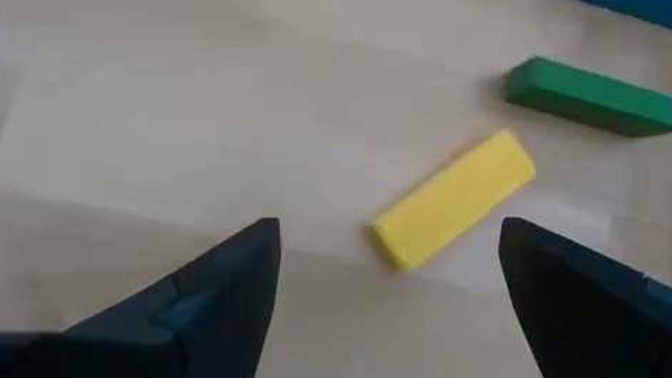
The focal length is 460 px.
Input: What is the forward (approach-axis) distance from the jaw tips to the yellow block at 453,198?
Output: 8.0 cm
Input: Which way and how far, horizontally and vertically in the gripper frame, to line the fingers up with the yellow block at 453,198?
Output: 3.2 cm right; 2.7 cm down
